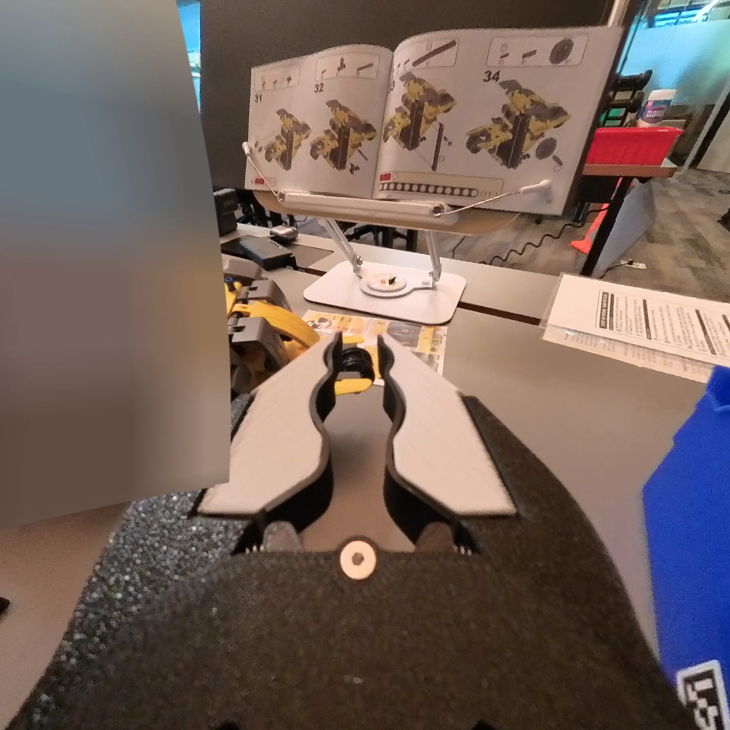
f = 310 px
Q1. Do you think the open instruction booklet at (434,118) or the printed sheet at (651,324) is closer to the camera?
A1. open instruction booklet

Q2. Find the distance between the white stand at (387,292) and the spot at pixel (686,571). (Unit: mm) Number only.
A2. 391

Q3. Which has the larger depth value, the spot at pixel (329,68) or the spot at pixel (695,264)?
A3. spot at pixel (695,264)

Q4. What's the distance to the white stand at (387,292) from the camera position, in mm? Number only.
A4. 456

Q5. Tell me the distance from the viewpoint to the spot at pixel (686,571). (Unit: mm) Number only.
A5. 149

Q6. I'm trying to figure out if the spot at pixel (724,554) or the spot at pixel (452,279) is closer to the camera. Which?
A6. spot at pixel (724,554)

